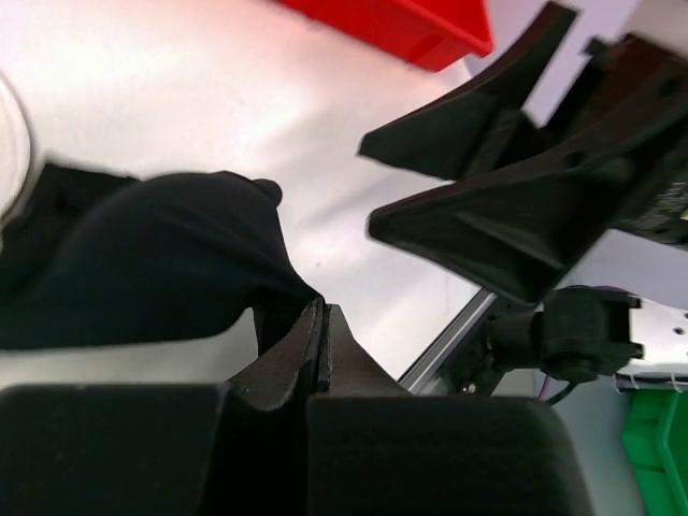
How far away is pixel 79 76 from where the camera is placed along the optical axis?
0.940ft

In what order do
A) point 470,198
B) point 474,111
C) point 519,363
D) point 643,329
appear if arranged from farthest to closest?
1. point 519,363
2. point 643,329
3. point 474,111
4. point 470,198

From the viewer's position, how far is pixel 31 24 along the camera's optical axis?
0.276 m

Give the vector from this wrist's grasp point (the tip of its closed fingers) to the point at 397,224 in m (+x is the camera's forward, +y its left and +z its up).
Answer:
(0.019, -0.028, 0.032)

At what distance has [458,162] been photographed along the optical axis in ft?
0.780

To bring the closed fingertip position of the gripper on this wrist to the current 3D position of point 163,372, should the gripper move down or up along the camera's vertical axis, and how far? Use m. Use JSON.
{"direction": "down", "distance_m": 0.058}

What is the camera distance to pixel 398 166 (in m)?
0.238

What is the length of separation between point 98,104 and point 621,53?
0.311 metres

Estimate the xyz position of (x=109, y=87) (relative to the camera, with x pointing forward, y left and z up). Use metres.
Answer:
(0.297, 0.166, 0.124)

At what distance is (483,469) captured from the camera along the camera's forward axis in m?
0.029

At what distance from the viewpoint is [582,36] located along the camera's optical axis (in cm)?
53.8

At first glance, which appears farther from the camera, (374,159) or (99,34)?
(99,34)

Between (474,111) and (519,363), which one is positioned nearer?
(474,111)

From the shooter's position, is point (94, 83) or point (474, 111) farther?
point (94, 83)

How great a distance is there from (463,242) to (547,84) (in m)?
0.532

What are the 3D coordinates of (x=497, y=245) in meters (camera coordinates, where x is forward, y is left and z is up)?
(0.174, -0.064, 0.006)

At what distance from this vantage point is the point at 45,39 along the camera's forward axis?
10.97 inches

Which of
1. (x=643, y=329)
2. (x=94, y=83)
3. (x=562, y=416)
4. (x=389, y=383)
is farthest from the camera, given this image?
(x=562, y=416)

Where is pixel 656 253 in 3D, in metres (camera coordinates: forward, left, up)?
(0.609, -0.460, 0.011)

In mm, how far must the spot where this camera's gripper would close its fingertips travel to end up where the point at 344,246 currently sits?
252

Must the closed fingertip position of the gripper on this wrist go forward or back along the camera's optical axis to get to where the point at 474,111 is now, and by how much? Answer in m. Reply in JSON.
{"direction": "forward", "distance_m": 0.070}

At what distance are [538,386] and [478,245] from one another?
45.0 cm

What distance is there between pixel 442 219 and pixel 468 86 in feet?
0.305

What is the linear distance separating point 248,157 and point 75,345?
191 millimetres

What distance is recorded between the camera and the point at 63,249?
233 mm

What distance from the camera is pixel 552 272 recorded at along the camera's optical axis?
17.0cm

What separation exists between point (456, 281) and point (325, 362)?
423mm
